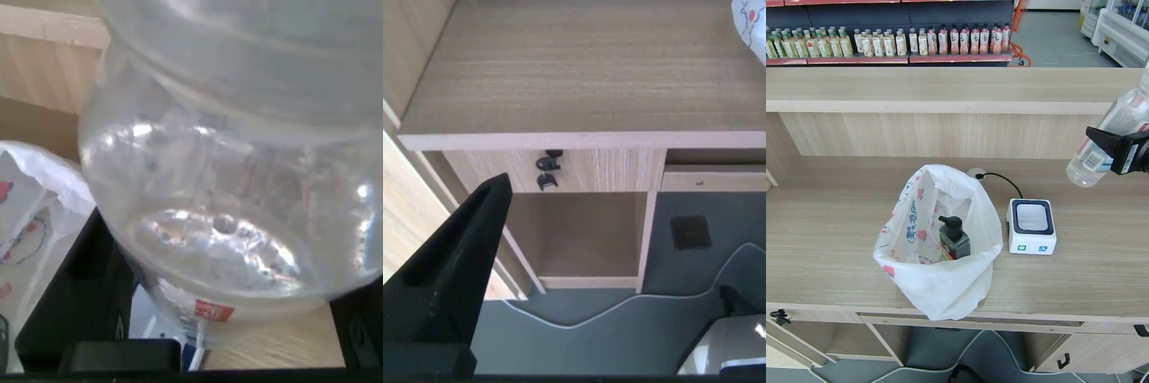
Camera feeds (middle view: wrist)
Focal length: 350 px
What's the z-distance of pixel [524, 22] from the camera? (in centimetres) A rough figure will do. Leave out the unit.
54
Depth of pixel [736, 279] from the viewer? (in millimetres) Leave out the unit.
989
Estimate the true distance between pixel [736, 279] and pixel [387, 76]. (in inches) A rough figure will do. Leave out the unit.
39
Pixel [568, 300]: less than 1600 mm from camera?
yes
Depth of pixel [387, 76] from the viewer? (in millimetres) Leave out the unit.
422
